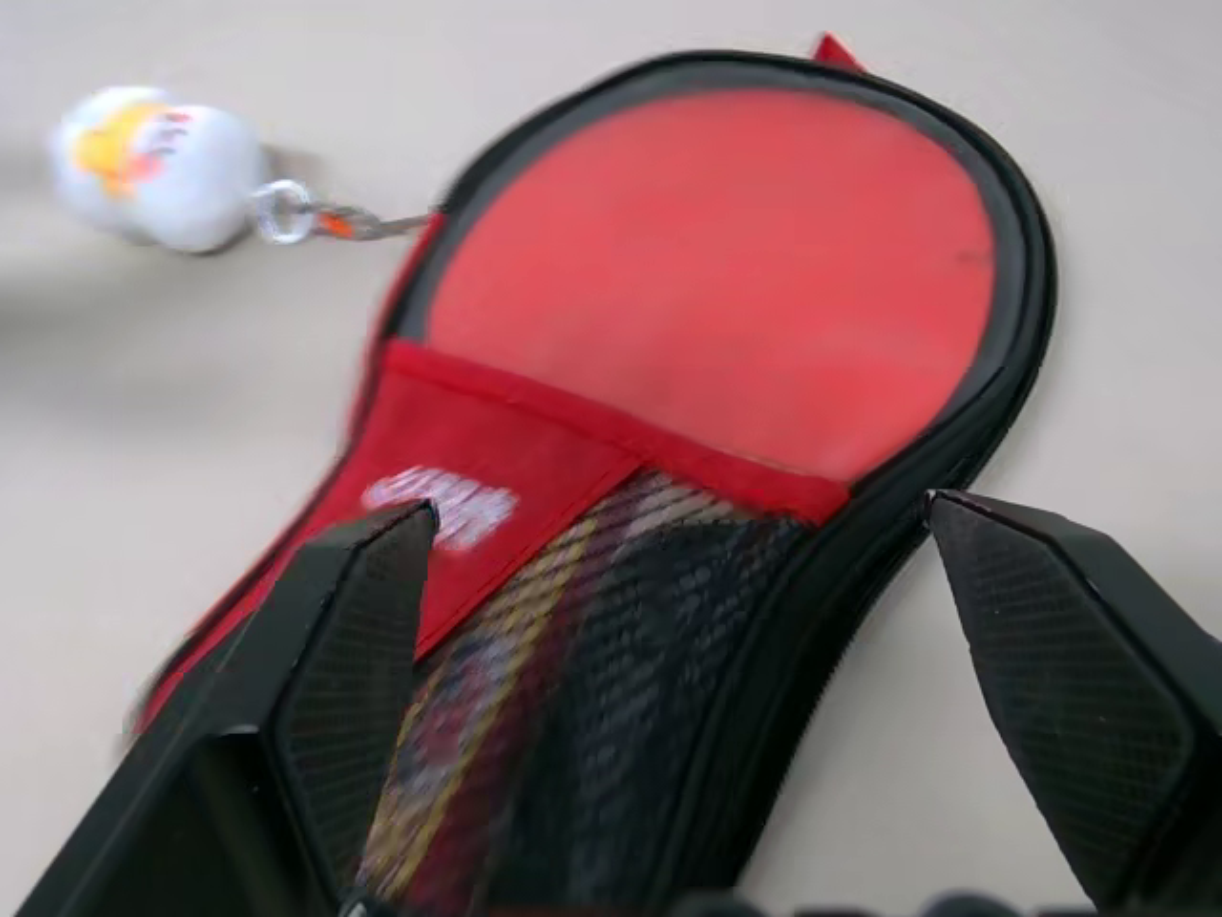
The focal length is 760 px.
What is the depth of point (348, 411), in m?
0.220
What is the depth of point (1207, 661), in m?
0.062
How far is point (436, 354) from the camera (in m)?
0.197
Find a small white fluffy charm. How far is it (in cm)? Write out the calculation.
Location: (159, 170)
Opposite edges: (56, 134), (249, 200)
Span in the image = √((249 − 56)² + (200 − 134)²) = 204 px
True span ≈ 6.6 cm
Distance = focal length × true span ÷ span in the image = 760 × 6.6 ÷ 204 = 24.6 cm
